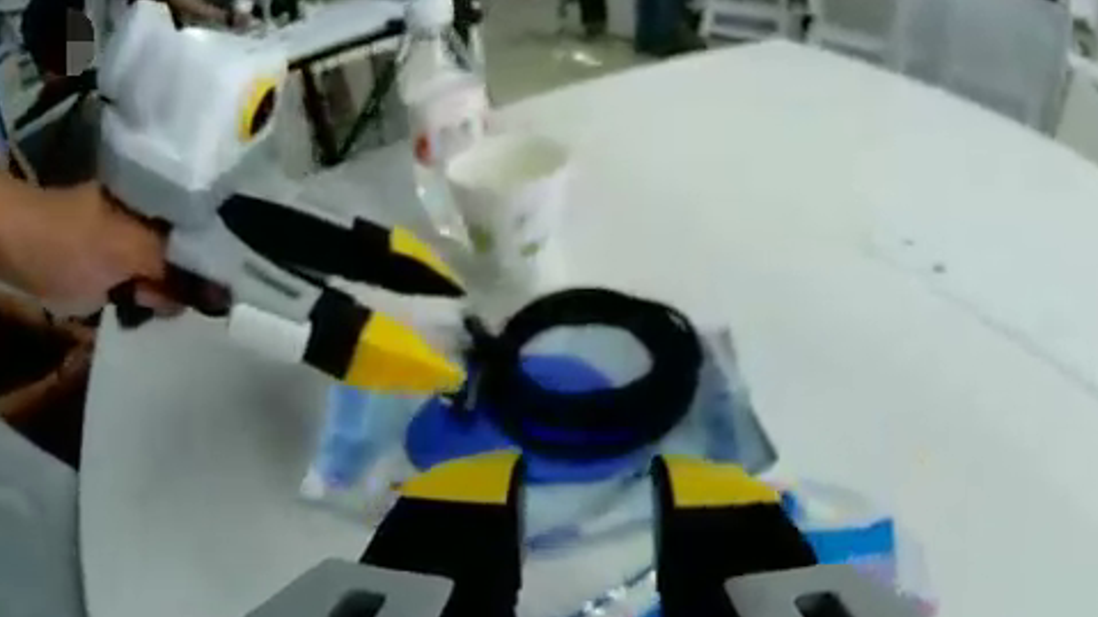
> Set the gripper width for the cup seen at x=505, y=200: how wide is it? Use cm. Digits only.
6.0
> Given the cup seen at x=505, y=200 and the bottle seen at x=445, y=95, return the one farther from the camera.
bottle
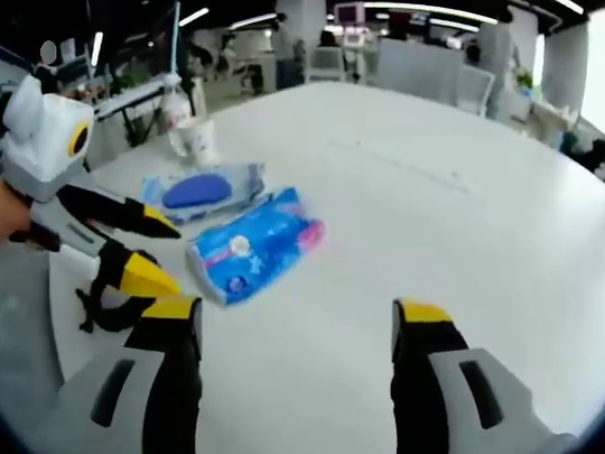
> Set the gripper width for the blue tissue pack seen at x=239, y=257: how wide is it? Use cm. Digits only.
7.3
